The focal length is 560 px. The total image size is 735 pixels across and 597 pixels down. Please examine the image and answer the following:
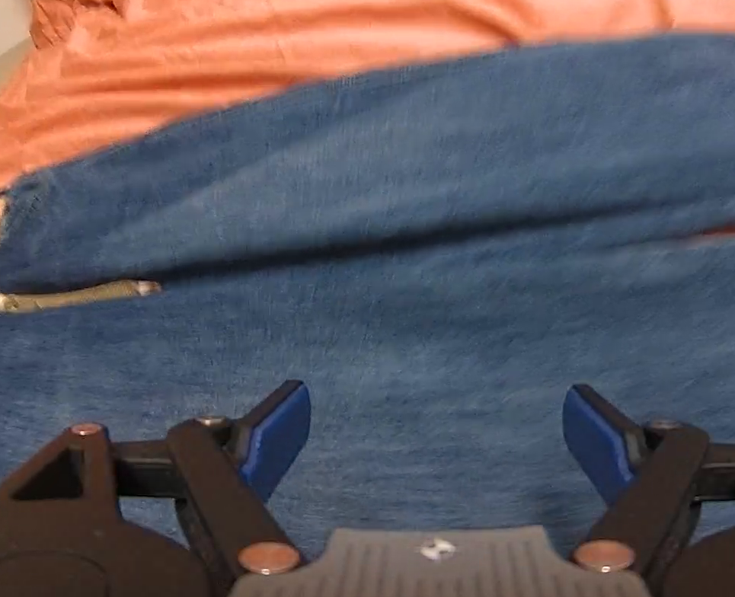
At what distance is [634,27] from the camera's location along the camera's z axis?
0.380m

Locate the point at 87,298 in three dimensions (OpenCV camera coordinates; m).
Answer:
(-0.213, 0.003, 0.394)

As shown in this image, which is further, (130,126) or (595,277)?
(130,126)

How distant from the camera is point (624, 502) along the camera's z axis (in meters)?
0.067

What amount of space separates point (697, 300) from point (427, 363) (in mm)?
135

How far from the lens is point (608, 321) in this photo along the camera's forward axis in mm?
251

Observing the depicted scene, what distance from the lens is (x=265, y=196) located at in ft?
1.292

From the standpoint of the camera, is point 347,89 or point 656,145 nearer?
point 656,145

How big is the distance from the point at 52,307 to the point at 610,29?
1.610ft

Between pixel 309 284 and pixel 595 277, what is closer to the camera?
pixel 595 277

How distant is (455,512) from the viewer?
9.15 inches

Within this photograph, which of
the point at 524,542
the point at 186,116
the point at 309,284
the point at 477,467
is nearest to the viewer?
the point at 524,542

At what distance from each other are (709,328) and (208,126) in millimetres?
432

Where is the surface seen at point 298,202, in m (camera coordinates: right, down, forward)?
(-0.047, -0.064, 0.379)

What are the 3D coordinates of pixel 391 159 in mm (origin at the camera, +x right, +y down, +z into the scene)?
(15, -94, 376)

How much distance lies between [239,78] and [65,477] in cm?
50.1

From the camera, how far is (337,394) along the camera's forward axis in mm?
284

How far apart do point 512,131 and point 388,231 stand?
0.359 ft

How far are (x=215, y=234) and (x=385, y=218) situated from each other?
125 millimetres

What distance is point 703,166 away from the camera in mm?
281

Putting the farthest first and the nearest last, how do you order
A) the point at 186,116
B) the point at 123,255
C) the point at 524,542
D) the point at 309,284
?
the point at 186,116, the point at 123,255, the point at 309,284, the point at 524,542

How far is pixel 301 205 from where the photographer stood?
1.235ft

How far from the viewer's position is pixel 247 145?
0.443m
